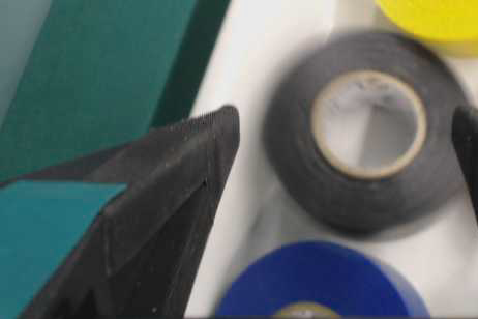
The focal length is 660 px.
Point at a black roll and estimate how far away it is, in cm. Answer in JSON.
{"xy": [300, 162], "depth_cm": 22.8}
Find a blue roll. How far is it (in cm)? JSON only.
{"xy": [320, 281], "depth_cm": 19.8}
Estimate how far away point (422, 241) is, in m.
0.225
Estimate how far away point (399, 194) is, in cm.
21.7
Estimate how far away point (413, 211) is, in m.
0.215
